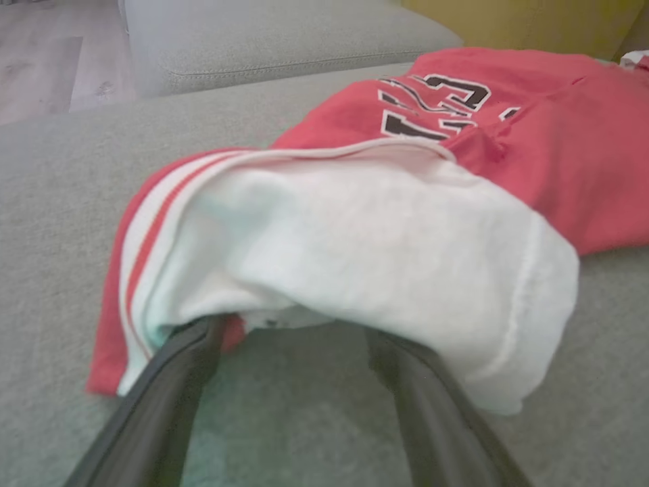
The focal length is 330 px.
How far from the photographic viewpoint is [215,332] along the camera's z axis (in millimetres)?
80

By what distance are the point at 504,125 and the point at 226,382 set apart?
16.8cm

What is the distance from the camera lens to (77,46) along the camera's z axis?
1517 mm

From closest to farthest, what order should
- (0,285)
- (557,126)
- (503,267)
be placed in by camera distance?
(503,267) < (0,285) < (557,126)

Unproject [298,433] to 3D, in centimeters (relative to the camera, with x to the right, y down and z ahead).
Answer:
(-0.7, 5.5, 9.1)

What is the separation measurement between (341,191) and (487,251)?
4.1 centimetres

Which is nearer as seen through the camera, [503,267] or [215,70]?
[503,267]

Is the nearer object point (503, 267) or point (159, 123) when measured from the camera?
point (503, 267)

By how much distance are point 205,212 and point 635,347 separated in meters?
0.157

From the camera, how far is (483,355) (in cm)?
7.8

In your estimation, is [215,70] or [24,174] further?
[215,70]

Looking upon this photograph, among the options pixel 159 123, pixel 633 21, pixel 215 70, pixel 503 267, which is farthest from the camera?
pixel 633 21

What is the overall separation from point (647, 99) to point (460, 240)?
8.37 inches

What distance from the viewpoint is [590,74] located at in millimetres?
216

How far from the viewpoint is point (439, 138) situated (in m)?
0.159

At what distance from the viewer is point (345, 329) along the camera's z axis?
115 millimetres

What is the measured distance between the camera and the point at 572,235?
13.4 cm

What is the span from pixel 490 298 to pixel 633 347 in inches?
3.50

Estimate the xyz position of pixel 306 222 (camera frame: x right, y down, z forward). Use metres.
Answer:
(-0.004, -0.005, 0.080)

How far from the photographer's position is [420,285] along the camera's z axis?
0.263 feet

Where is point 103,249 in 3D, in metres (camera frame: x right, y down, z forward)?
(-0.092, 0.002, 0.128)

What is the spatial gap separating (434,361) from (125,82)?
5.026ft

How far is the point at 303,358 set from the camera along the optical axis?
10.6 cm
